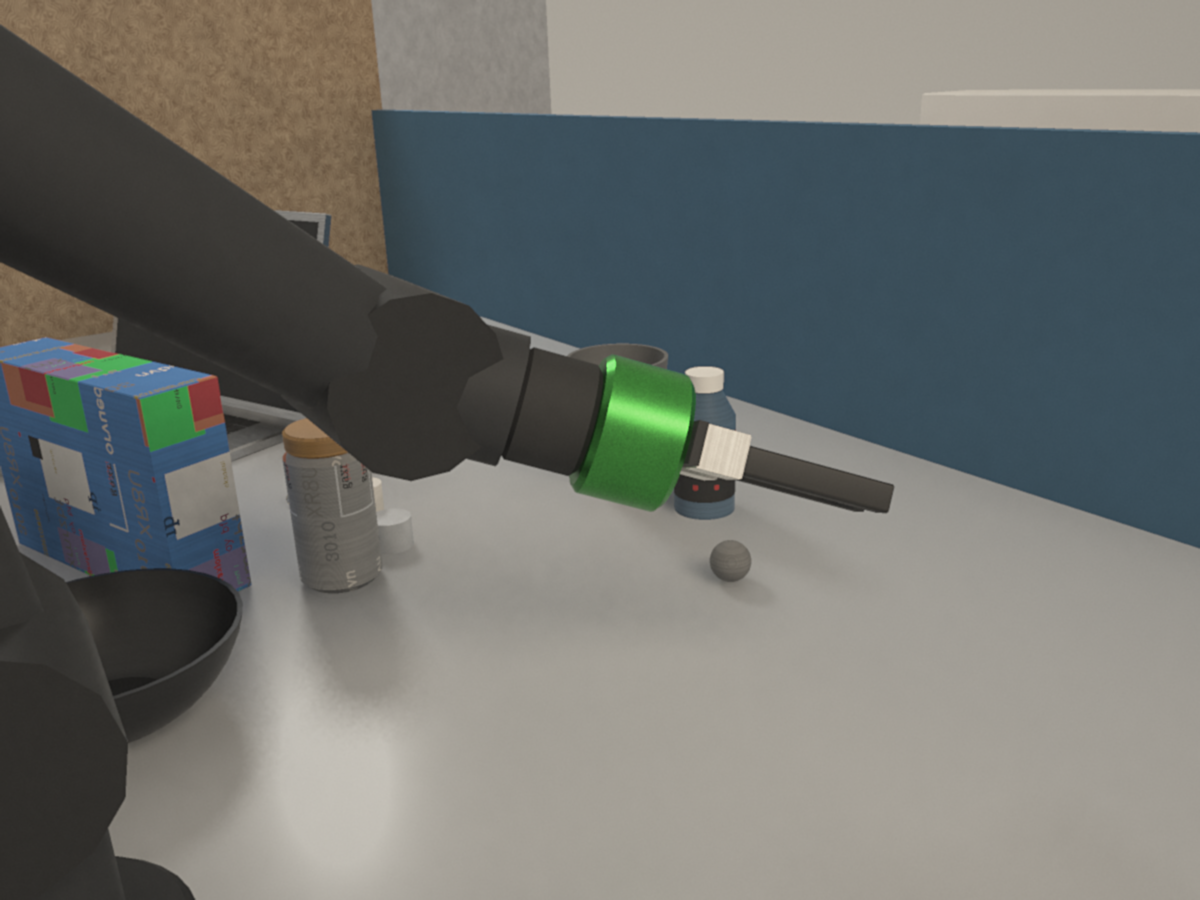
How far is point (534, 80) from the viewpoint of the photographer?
18.113 feet

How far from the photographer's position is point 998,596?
0.723m

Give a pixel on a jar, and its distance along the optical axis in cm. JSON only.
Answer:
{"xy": [330, 511], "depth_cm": 73.3}

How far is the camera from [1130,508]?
2.679 feet

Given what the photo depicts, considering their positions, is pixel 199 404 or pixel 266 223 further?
pixel 199 404

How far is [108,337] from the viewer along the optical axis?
154.5cm

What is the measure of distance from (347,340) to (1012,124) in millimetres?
2053

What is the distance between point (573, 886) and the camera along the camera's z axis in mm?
482

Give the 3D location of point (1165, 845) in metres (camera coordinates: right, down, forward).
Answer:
(0.264, 0.185, 0.493)

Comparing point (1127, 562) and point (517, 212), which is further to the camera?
point (517, 212)

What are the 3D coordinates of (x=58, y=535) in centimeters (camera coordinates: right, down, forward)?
(-41.7, 6.6, 81.3)

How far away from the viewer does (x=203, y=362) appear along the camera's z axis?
1.184m

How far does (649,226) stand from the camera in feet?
3.979

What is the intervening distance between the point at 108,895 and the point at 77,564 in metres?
0.470

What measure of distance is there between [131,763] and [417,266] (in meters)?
1.234

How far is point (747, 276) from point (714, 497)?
1.105 ft

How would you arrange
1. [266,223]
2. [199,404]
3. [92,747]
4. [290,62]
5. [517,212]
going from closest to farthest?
[92,747]
[266,223]
[199,404]
[517,212]
[290,62]

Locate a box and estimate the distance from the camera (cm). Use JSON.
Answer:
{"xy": [118, 462], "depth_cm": 72.1}

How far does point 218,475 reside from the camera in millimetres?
737
